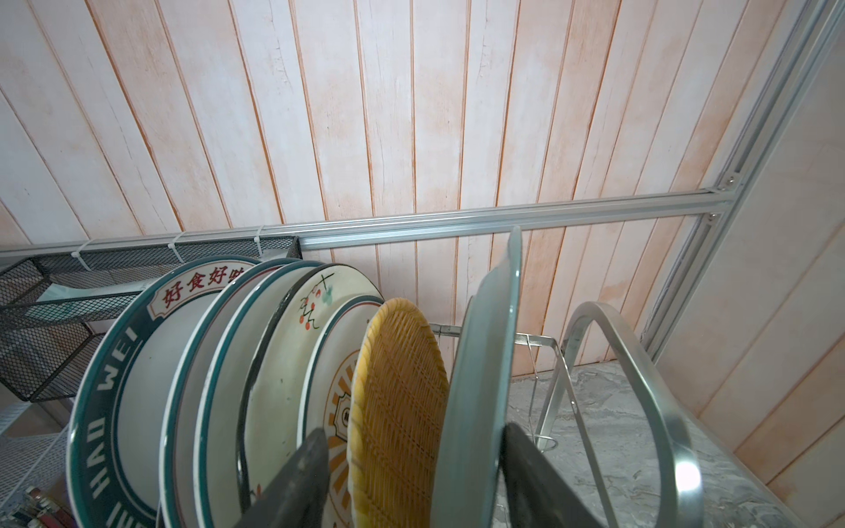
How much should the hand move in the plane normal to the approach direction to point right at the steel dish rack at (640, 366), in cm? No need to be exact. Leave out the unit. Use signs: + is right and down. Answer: 14, 4
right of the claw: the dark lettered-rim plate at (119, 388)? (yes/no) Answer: No
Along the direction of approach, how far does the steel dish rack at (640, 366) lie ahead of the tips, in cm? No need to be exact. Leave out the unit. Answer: 7
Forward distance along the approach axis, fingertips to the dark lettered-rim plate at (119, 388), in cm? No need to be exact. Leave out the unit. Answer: 6
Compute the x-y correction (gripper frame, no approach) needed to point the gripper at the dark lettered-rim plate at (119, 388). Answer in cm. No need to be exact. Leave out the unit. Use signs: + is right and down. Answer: -16, 4
